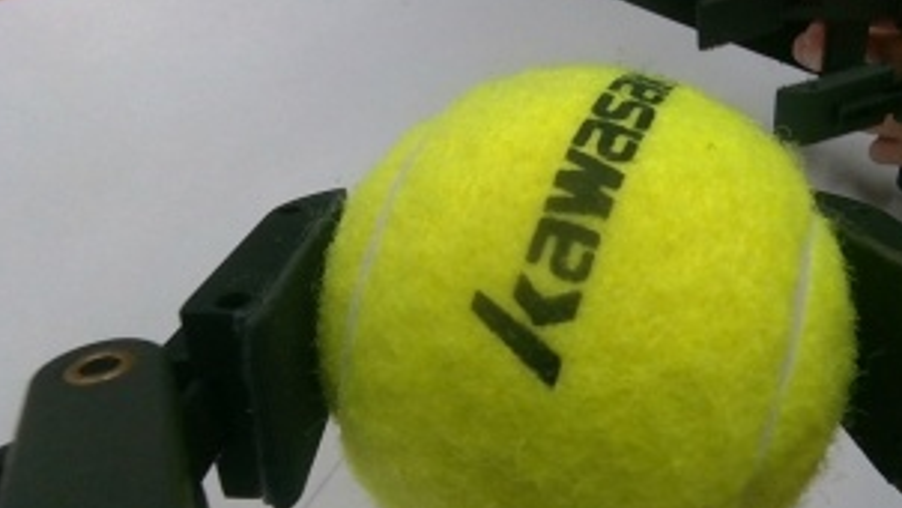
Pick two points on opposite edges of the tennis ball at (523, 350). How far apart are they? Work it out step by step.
Physical size ≈ 6.5 cm
Opposite edges: (331, 403), (841, 263)
Size in pixels = √((841 - 331)² + (403 - 263)²) = 529 px
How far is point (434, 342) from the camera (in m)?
0.071
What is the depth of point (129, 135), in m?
0.288
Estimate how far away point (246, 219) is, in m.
0.269
